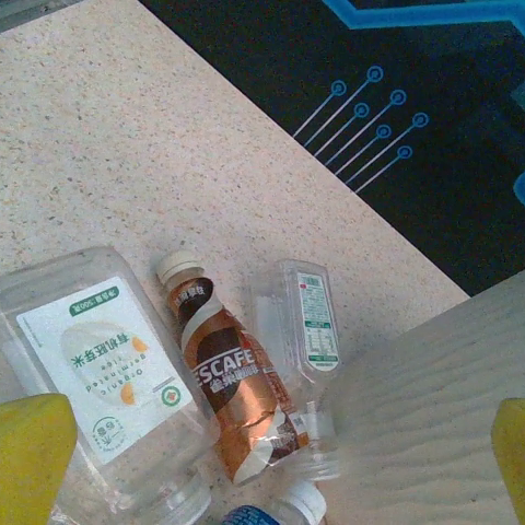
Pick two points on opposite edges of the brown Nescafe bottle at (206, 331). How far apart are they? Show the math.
Actual size ~ 16.0 cm
Opposite edges: (168, 255), (272, 463)
Apparent size = sqrt((272 - 168)**2 + (463 - 255)**2) = 233 px
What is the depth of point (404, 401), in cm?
28.8
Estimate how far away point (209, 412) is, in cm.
25.2
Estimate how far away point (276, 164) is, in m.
0.491
